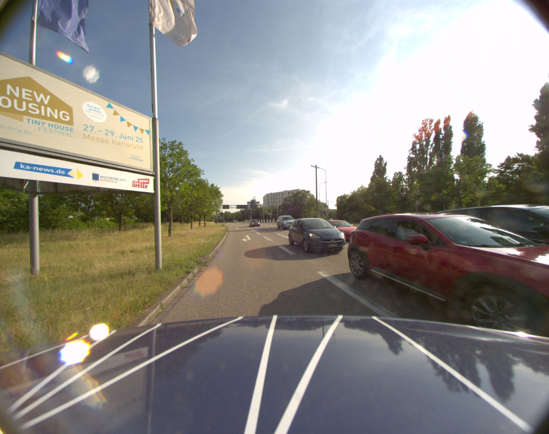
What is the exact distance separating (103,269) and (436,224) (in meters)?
9.19

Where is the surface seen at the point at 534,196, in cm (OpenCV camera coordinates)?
(5463, -485, 4072)

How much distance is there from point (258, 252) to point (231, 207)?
63810mm

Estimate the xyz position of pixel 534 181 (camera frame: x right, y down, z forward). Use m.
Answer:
(49.22, -7.19, 36.61)

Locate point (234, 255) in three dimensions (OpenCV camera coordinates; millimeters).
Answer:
(-1951, 1707, 9053)

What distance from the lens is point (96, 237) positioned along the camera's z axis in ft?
50.5

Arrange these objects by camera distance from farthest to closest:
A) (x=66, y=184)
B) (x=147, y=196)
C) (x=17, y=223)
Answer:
(x=17, y=223) → (x=147, y=196) → (x=66, y=184)

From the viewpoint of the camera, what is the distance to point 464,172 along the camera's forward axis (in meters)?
29.0

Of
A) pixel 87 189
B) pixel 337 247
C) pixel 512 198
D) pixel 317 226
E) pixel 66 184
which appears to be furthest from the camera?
pixel 512 198

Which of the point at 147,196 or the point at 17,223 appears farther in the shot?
the point at 17,223

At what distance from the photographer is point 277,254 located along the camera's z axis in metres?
8.57

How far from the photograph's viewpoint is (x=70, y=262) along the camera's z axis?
8243mm

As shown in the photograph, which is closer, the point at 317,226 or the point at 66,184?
the point at 66,184

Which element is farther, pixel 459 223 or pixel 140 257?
pixel 140 257

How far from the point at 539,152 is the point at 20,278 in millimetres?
55877

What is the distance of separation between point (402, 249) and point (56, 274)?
398 inches

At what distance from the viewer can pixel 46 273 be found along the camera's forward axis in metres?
6.69

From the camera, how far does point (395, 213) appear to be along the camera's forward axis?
135ft

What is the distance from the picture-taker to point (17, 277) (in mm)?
6075

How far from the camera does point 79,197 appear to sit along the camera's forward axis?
5.39 metres

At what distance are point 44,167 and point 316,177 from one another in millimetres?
33378

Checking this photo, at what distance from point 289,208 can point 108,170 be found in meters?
75.8

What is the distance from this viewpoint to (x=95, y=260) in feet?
26.7
